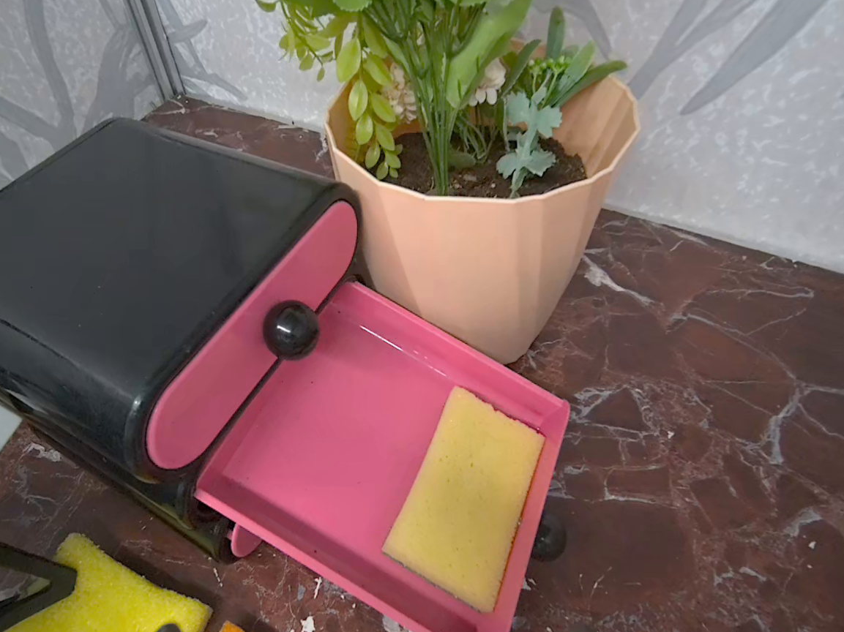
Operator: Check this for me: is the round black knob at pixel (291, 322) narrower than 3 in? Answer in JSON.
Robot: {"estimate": true}
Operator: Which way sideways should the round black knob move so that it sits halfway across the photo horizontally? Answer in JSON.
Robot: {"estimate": "right"}
